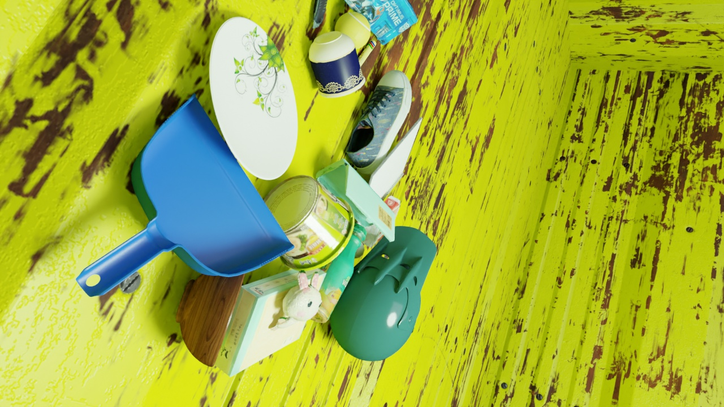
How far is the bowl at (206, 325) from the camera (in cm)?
71.2
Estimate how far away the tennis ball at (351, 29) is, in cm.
94.0
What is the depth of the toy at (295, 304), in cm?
80.8
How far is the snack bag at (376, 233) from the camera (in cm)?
117.7
